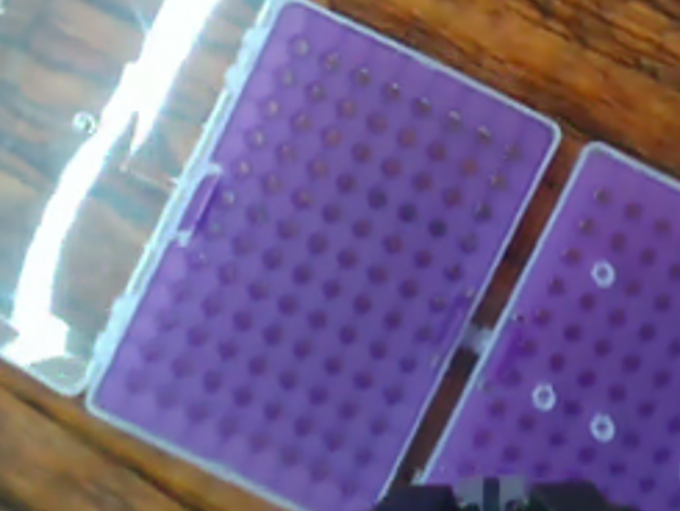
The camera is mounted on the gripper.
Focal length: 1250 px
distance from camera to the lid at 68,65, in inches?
About 14.7 inches.
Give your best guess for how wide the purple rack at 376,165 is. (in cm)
About 8.0 centimeters.
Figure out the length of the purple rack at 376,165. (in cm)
About 12.2 centimeters.
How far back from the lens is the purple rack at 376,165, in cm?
About 33.0 centimeters.
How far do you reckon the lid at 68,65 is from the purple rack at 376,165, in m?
About 0.109 meters.
